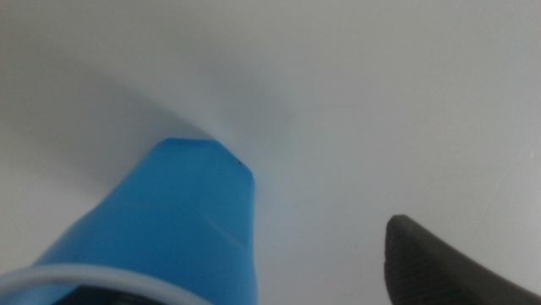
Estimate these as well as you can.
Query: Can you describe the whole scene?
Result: A blue object that looks like a cup, with a pale curved rim, fills the lower left of the view. Behind it is a plain greyish-white surface with a soft shadow, and a dark, blurry shape, possibly a gripper finger, pokes in at the lower right.
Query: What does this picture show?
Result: A blue, cup-like object with a pale rim is seen up close against a plain light surface, with a dark blurry shape at the lower right.
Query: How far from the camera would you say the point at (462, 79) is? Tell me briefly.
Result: I'd say 12.4 cm.
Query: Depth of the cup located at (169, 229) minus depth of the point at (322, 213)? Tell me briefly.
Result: Just about -4.2 cm.
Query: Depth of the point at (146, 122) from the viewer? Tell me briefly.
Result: 13.8 cm, roughly.
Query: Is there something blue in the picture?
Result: Yes, there is.
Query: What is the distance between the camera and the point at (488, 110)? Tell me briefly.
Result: Estimated at 12.9 cm.
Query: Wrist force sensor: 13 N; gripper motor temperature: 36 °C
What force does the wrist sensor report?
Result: 13 N
